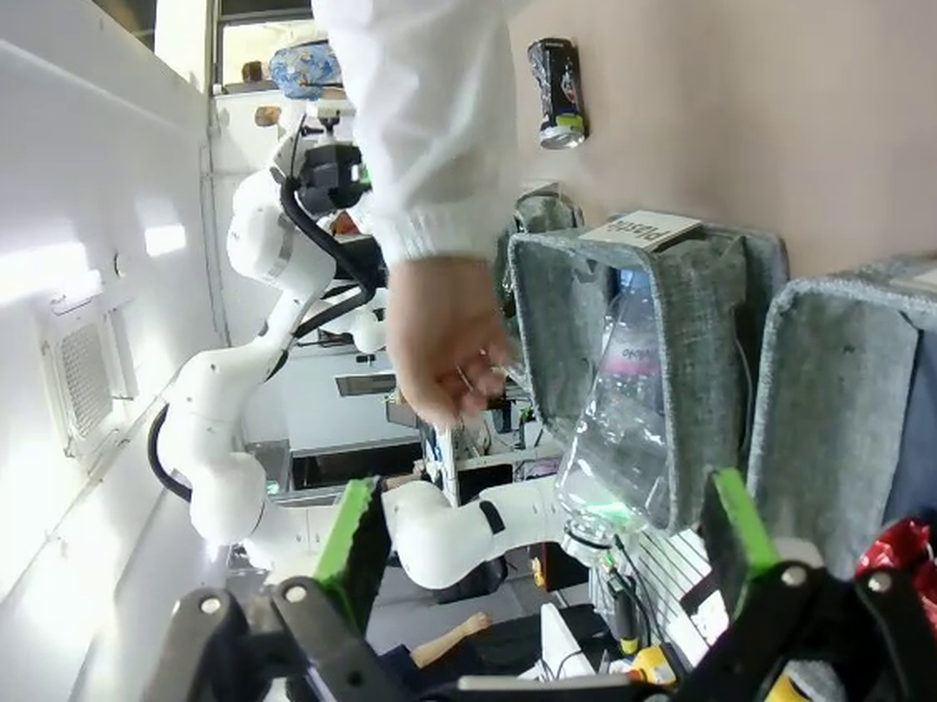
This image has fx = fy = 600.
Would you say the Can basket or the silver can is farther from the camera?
The more distant is the silver can.
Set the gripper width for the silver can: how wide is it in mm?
That'd be about 48 millimeters.
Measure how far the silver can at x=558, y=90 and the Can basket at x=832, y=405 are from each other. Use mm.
Just about 492 millimeters.
